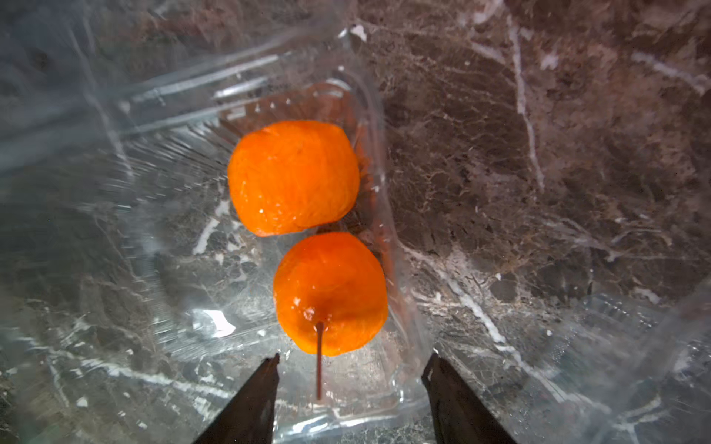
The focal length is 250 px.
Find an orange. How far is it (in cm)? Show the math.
Location: (329, 278)
Edge pixels: (275, 304), (385, 285)
Apparent size = sqrt((385 - 275)^2 + (304 - 285)^2) = 112 px
True size: about 5.3 cm
Distance = focal length * true size / apparent size = 250 * 5.3 / 112 = 11.8 cm
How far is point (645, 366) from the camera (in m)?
0.152
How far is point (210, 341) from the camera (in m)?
0.166
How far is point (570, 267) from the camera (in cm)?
14.7
